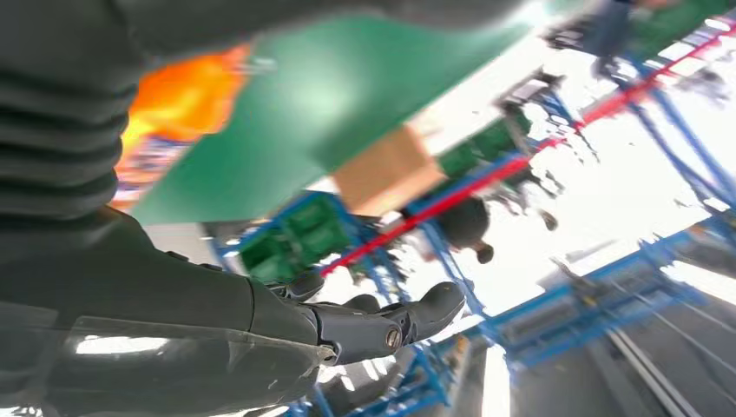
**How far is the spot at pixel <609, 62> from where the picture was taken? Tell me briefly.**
Its depth is about 93.5cm.

